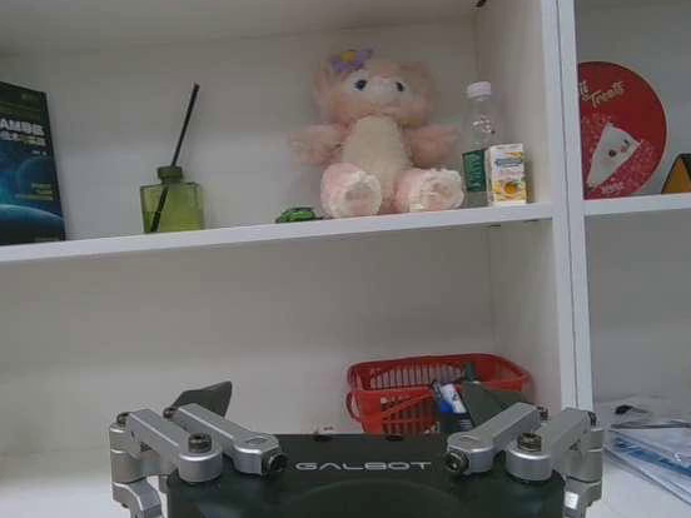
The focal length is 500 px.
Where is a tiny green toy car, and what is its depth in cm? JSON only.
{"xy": [304, 212], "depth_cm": 63.6}
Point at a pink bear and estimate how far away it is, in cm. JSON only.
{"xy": [377, 147], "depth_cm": 69.4}
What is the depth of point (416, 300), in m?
0.827
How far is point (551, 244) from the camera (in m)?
0.594
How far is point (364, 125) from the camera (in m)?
0.709
